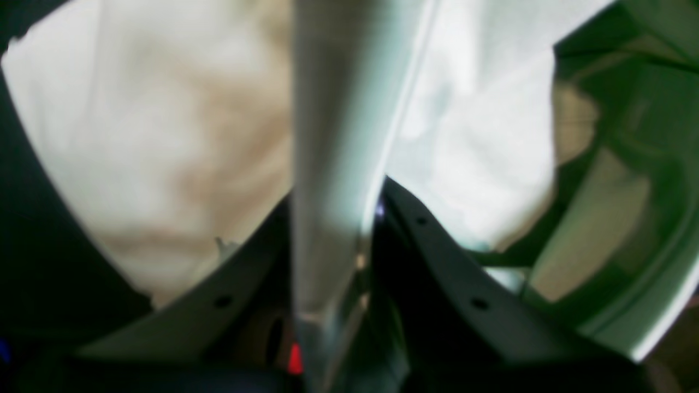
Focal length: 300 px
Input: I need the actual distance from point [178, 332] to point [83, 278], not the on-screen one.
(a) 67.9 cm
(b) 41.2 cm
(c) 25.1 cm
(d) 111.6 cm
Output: c
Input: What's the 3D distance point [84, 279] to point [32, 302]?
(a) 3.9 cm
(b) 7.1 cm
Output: b
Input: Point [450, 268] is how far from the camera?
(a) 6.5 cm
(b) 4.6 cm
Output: a
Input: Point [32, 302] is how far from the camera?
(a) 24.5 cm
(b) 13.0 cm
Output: a
